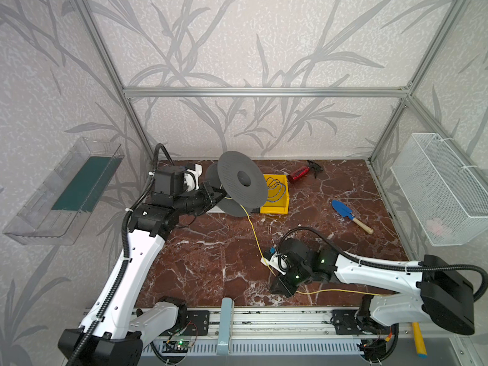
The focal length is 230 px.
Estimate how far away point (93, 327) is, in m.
0.373
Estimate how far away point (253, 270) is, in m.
0.868
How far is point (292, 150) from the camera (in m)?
1.244
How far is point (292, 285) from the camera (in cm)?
68.9
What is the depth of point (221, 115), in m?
1.075
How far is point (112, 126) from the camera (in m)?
0.939
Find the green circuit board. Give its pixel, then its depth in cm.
(170, 346), 73.3 cm
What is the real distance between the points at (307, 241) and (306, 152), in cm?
51.6
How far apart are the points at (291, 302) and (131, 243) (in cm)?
59.0
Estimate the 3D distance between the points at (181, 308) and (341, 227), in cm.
68.4
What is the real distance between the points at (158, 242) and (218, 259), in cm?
46.8
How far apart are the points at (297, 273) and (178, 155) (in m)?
0.899
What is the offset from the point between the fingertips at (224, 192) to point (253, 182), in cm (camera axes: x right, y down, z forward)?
8.8, -2.9, 2.2
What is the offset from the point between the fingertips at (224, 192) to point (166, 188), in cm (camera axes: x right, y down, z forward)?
-10.6, -2.1, -19.2
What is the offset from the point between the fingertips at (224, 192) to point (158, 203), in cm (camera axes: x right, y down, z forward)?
-13.0, 1.4, -17.9
